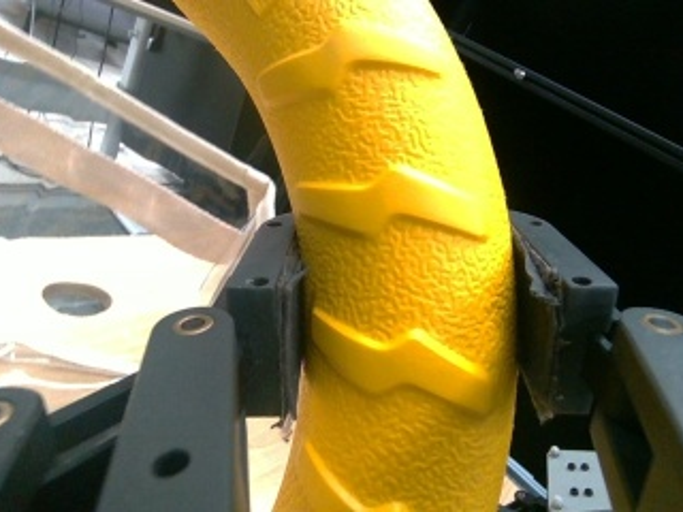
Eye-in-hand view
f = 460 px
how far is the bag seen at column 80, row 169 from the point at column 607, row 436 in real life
I get 274 mm.
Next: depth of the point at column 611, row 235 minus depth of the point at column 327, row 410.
About 890 mm further away.
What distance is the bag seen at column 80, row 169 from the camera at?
I'd say 260 mm.
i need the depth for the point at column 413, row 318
Close to 80 mm.
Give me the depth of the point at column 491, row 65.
Looks like 1107 mm.
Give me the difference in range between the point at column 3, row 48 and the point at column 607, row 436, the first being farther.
The gap is 157 mm.
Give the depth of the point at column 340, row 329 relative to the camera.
I'd estimate 83 mm.
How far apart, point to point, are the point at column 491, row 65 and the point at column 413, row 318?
roughly 1188 mm
